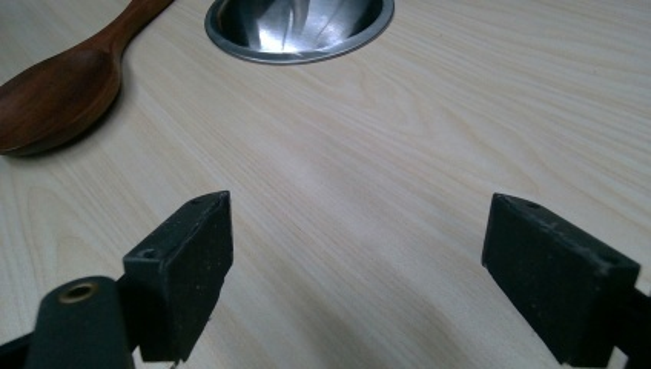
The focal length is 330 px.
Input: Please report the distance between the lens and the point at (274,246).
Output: Looks like 14.5 centimetres.
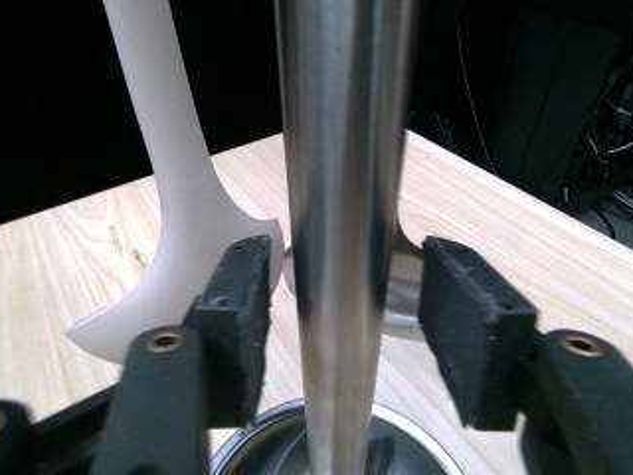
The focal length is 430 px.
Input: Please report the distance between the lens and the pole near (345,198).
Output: Looks like 5.6 centimetres.
